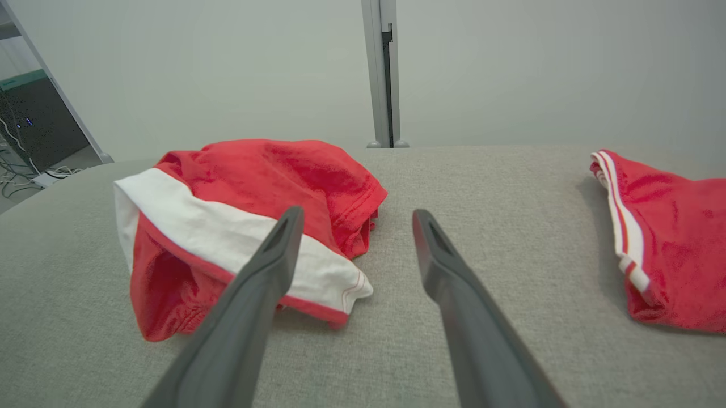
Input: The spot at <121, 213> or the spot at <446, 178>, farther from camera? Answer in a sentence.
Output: Of the spot at <121, 213> and the spot at <446, 178>, the more remote from the camera is the spot at <446, 178>.
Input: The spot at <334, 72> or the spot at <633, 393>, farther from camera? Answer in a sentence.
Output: Of the spot at <334, 72> and the spot at <633, 393>, the more remote from the camera is the spot at <334, 72>.
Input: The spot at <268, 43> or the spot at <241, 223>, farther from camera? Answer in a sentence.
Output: Of the spot at <268, 43> and the spot at <241, 223>, the more remote from the camera is the spot at <268, 43>.
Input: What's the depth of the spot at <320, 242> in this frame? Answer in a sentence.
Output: From where the picture was taken, the spot at <320, 242> is about 17.8 centimeters away.
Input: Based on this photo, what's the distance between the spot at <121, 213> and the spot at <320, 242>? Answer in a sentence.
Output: The vector from the spot at <121, 213> to the spot at <320, 242> has a length of 11.9 centimeters.
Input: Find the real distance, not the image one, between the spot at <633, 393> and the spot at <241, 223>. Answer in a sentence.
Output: As the crow flies, the spot at <633, 393> to the spot at <241, 223> is 23.0 centimeters.
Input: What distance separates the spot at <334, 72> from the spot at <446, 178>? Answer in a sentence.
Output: The spot at <334, 72> and the spot at <446, 178> are 43.8 centimeters apart.
